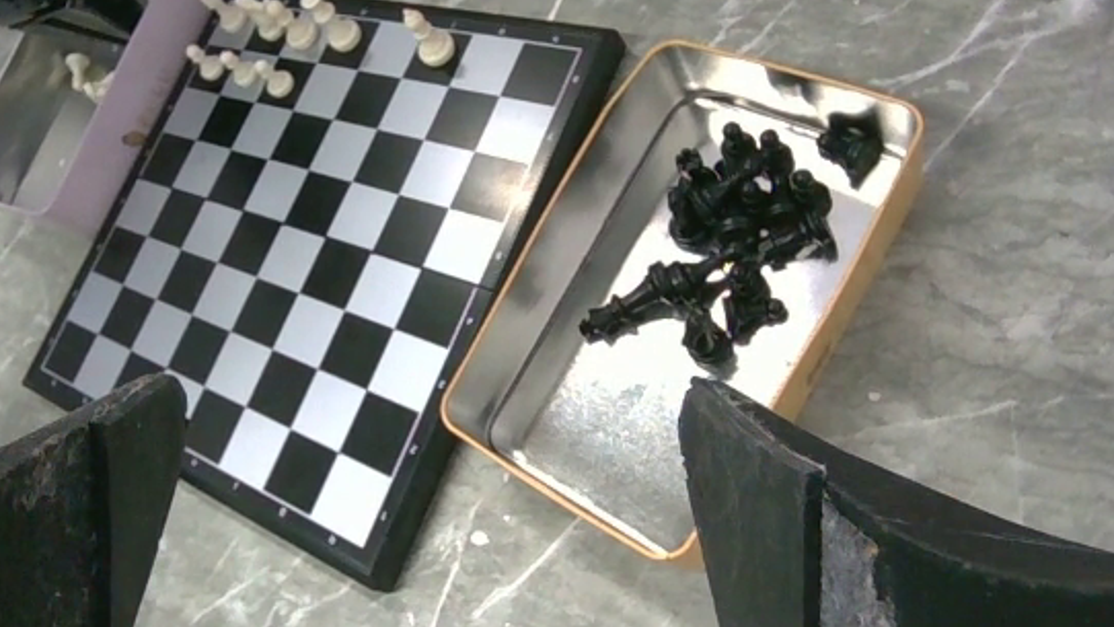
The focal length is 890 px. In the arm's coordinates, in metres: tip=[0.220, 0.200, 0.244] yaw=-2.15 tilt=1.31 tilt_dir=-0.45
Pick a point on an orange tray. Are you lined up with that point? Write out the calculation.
Orange tray: at (512, 428)
Going straight down, the gripper lands at: (709, 561)
Gap right in the image: about -0.080 m
Gap up in the image: about 0.060 m
Image right, in the arm's axes = (cos(yaw), sin(yaw)) = (cos(-2.15), sin(-2.15)) = (-0.547, -0.837)
Image up, in the arm's axes = (-sin(yaw), cos(yaw)) = (0.837, -0.547)
Move = gap right * image right + gap up * image up = -0.080 * (-0.547, -0.837) + 0.060 * (0.837, -0.547) = (0.094, 0.034) m
Target = tip + move = (0.220, 0.200) + (0.094, 0.034) = (0.314, 0.234) m
Length of the move = sqrt(0.094^2 + 0.034^2) = 0.100 m
Lined up (within 0.02 m)? 0.100 >= 0.02, so no
